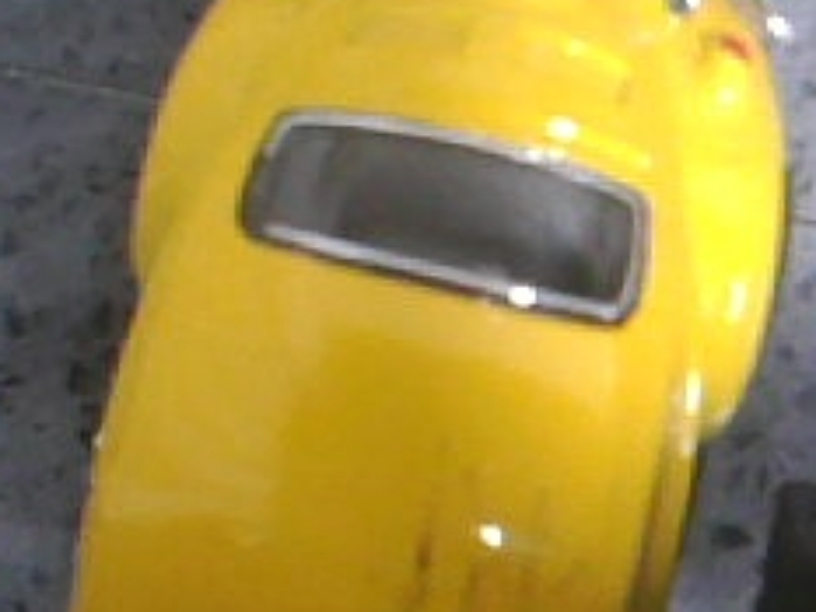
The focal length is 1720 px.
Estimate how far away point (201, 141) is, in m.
0.119
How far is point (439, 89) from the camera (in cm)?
11.2
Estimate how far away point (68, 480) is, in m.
0.148
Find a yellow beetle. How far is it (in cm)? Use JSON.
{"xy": [390, 533], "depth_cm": 10.4}
